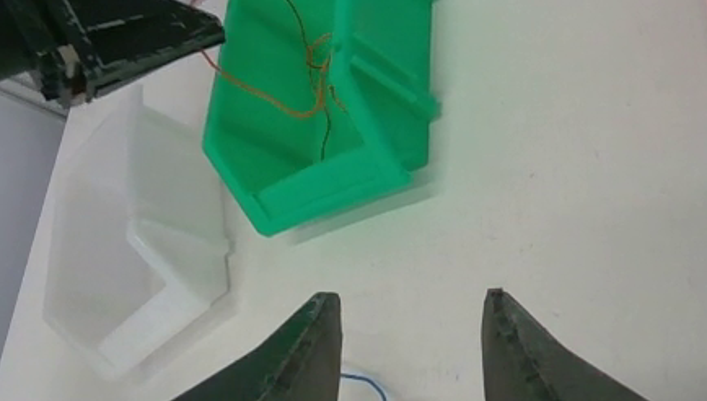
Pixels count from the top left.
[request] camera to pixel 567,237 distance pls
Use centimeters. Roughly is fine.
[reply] Approximately 32 centimeters
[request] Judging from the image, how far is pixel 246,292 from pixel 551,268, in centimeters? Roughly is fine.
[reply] Approximately 24 centimeters
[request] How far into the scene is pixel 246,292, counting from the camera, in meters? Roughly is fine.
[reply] Approximately 0.48 meters
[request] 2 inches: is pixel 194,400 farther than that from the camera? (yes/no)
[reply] Yes
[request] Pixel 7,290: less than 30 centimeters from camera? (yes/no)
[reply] No
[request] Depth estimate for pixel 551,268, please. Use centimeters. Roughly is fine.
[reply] Approximately 32 centimeters
